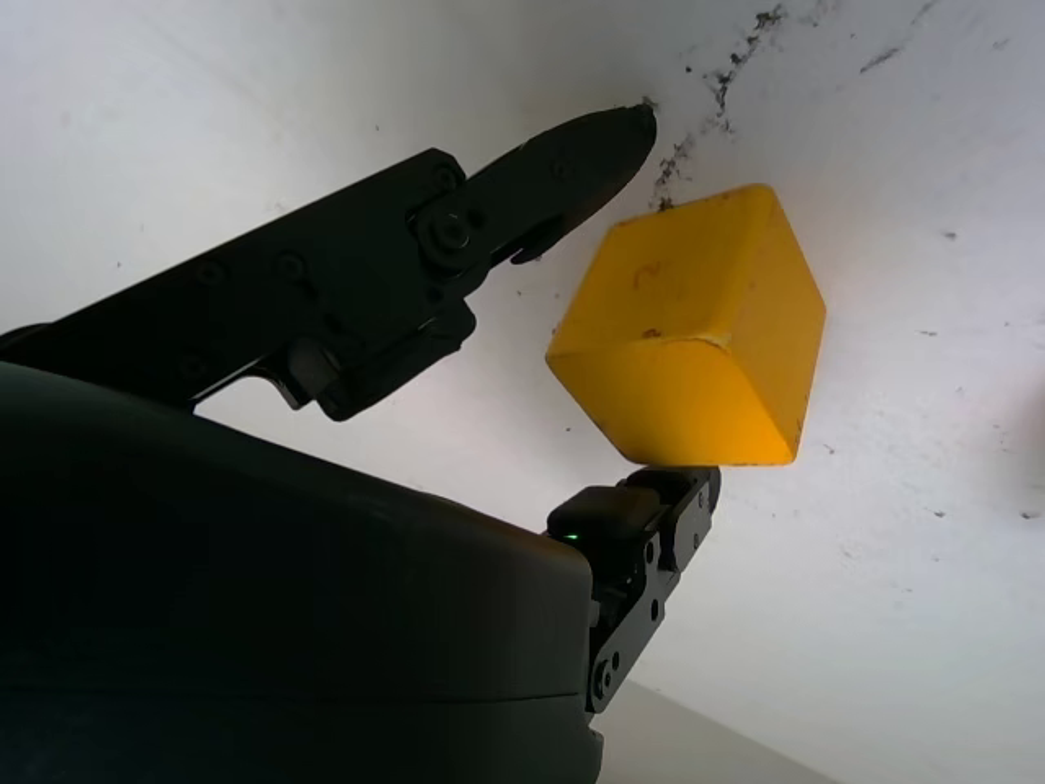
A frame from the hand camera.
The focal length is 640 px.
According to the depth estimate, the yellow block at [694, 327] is 0.13 m from the camera.
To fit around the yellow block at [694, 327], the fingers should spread 0.07 m.
